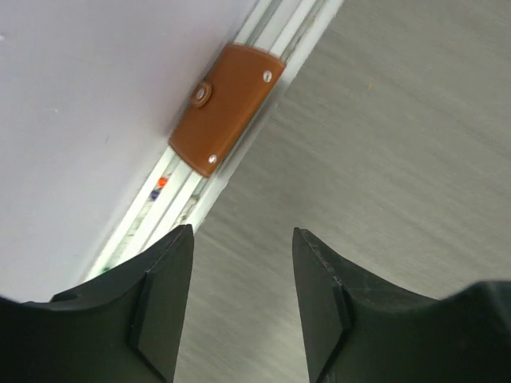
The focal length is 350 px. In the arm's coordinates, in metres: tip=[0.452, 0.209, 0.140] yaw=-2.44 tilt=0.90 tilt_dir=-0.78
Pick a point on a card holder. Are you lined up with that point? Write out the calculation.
Card holder: pixel (227, 108)
Spot straight below the gripper: (259, 219)
Gap right in the image ≈ -0.024 m
Gap up in the image ≈ 0.085 m
Image right, in the arm's axes = (cos(yaw), sin(yaw)) = (cos(-2.44), sin(-2.44)) = (-0.764, -0.645)
Image up, in the arm's axes = (-sin(yaw), cos(yaw)) = (0.645, -0.764)
Move = gap right × image right + gap up × image up = -0.024 × (-0.764, -0.645) + 0.085 × (0.645, -0.764) = (0.073, -0.049) m
Target = tip + move = (0.452, 0.209) + (0.073, -0.049) = (0.525, 0.160) m
Distance to move = √(0.073² + (-0.049)²) = 0.088 m
Lined up (within 0.02 m)? 0.088 ≥ 0.02, so no
